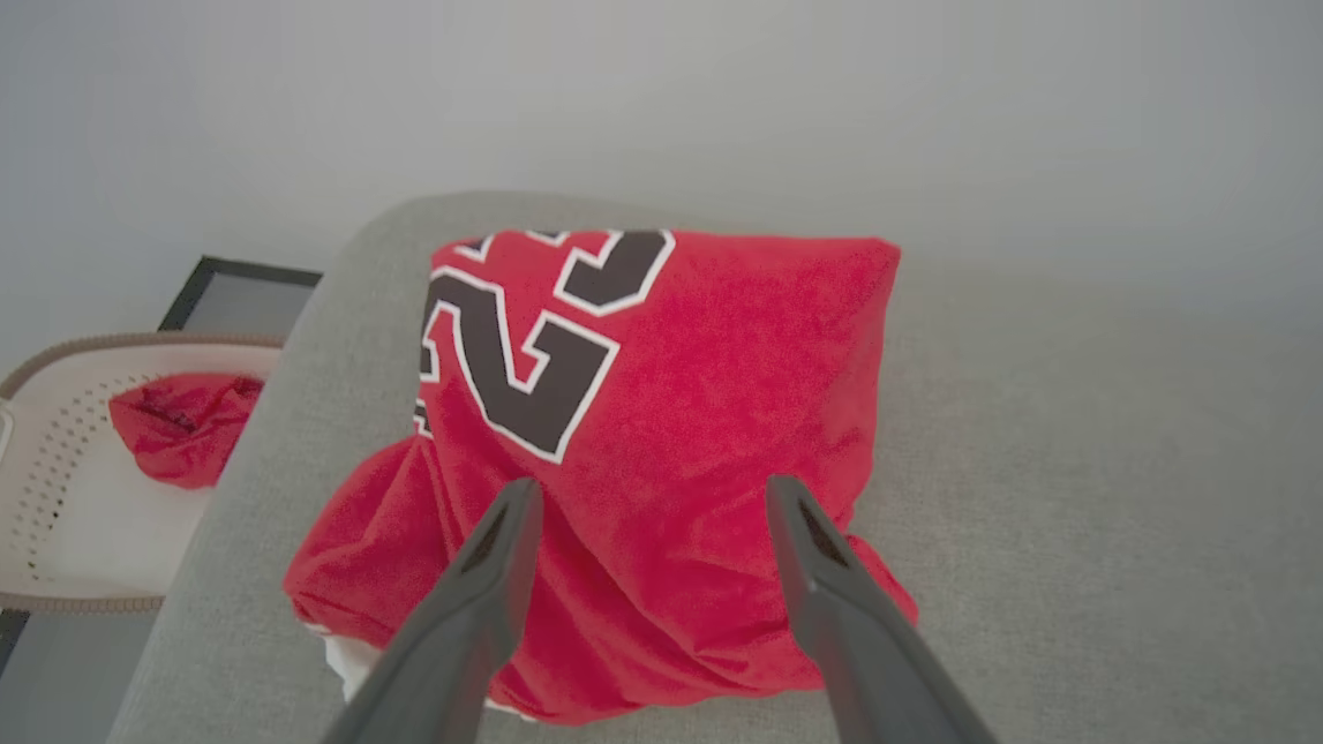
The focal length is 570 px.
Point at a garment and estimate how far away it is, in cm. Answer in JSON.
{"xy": [682, 384], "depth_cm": 18.7}
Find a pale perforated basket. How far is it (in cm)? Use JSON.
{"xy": [67, 532], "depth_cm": 48.9}
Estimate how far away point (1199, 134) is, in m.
0.400
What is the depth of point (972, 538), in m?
0.247
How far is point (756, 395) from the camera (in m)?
0.189
